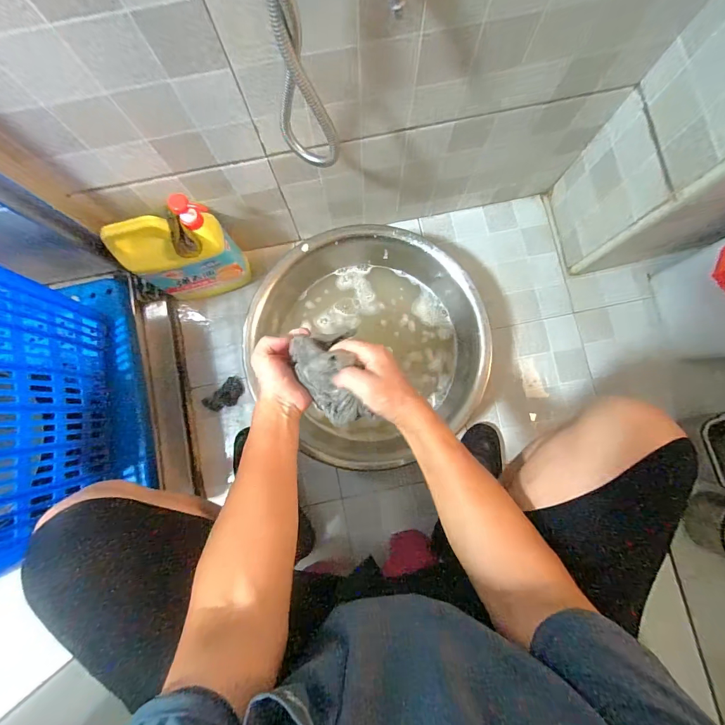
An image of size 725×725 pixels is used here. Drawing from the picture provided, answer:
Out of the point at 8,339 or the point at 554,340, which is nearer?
the point at 8,339

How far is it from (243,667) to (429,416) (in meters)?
0.298

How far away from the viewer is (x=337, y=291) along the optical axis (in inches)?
30.97

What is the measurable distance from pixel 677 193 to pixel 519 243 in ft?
1.061

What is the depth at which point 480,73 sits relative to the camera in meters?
0.496

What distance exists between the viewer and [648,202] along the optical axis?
1.971 feet

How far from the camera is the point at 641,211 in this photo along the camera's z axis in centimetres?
61.6

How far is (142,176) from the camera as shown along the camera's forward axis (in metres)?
0.562

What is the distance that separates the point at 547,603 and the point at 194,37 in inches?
26.98

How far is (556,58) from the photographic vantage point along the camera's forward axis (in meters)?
0.497

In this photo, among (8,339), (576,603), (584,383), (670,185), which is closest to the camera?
(576,603)

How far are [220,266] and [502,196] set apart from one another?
65.2 centimetres

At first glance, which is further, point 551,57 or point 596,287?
point 596,287

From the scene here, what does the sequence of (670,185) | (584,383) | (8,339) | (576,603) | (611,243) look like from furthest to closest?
(584,383)
(611,243)
(670,185)
(8,339)
(576,603)

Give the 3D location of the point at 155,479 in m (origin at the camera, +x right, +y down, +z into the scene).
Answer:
(-0.380, 0.215, 0.661)

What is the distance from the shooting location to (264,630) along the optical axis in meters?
0.329

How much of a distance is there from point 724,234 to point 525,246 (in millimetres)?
353

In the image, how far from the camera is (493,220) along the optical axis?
86.6cm

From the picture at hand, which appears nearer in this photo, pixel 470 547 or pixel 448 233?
pixel 470 547

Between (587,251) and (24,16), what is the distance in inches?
36.56

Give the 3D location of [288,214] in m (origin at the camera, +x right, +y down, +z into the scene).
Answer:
(-0.152, -0.305, 0.741)

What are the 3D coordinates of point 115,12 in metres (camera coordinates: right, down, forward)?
(-0.246, -0.347, 0.357)

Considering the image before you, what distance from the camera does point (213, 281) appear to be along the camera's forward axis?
2.481ft
